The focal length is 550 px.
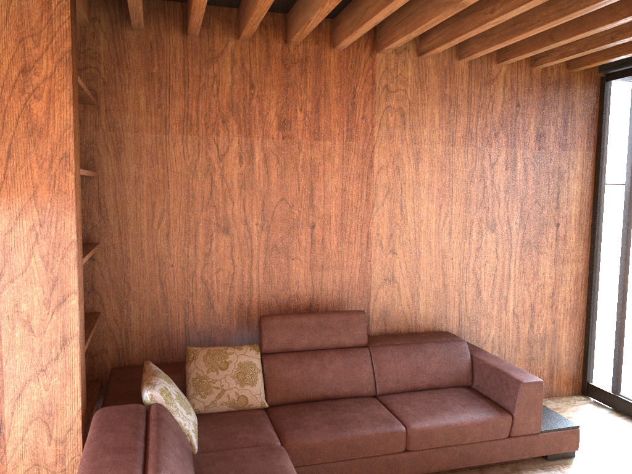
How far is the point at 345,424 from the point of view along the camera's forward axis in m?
2.70

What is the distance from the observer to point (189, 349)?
294 cm

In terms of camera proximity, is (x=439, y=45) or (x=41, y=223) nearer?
(x=41, y=223)

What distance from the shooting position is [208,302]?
316 centimetres

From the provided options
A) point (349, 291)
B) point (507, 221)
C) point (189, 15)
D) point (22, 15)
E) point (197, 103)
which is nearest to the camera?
point (22, 15)

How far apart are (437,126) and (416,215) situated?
58cm

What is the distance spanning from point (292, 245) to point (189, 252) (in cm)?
60

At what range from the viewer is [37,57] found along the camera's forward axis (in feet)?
6.73

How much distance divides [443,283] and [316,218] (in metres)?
0.97

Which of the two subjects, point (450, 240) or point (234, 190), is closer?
point (234, 190)

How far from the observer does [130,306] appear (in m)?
3.04

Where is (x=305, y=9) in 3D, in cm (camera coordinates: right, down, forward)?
(-10, -116, 275)

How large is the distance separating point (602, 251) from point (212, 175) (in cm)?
271

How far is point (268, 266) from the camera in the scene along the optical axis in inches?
128

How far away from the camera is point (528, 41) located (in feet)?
10.7

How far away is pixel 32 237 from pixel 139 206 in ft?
3.02

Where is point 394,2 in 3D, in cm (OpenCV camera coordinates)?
(31, -105, 241)

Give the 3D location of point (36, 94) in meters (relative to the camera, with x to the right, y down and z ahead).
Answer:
(-1.09, -0.55, 2.06)

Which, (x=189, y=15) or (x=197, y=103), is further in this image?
(x=197, y=103)

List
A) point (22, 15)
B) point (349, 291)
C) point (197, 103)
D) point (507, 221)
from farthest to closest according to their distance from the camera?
point (507, 221) → point (349, 291) → point (197, 103) → point (22, 15)

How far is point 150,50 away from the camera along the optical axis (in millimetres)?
2943

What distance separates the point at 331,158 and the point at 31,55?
170 centimetres

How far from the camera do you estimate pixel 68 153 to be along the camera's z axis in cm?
211
